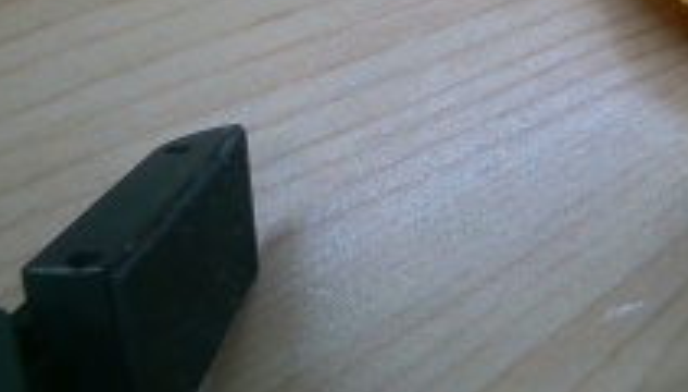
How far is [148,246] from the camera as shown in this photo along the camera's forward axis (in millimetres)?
68

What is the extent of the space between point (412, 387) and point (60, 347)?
0.157 feet

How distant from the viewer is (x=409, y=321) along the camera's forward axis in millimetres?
101

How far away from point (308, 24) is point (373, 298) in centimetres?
5.0

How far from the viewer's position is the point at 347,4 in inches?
4.88

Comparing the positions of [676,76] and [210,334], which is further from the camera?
[676,76]

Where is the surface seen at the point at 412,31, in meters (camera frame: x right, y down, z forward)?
(0.012, -0.028, 0.120)

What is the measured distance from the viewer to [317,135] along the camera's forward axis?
11.4 centimetres

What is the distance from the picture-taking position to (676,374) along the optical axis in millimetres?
94

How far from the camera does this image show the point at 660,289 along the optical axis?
0.098 meters

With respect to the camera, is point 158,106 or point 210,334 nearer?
point 210,334

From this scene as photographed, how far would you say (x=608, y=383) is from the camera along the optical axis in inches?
3.72

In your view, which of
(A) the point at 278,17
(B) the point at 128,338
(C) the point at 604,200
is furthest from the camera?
(A) the point at 278,17

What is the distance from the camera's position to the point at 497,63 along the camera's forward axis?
0.380ft

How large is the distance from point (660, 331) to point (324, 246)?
0.163ft

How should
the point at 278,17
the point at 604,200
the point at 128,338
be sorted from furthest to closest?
the point at 278,17 > the point at 604,200 > the point at 128,338

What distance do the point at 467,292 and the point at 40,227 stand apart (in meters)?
0.064

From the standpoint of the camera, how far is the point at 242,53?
0.402 ft

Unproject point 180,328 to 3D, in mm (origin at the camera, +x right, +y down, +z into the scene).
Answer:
(-16, 13, 75)

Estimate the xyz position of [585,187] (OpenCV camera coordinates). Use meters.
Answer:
(0.037, -0.001, 0.105)

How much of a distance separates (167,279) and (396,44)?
2.51 inches

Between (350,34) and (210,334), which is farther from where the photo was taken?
(350,34)

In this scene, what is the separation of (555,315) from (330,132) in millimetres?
45
